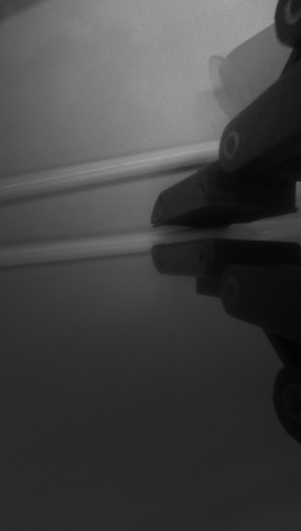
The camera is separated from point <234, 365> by 110 mm.
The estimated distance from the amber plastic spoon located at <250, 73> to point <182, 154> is 31 mm.
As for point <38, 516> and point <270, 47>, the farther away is point <38, 516>.
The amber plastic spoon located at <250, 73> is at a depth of 90 mm.
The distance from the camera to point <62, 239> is 116 mm.
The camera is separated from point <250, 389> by 109 mm.
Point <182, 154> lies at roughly 111 mm from the camera.
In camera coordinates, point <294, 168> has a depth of 67 mm.
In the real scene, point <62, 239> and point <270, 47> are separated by 86 mm, point to point.
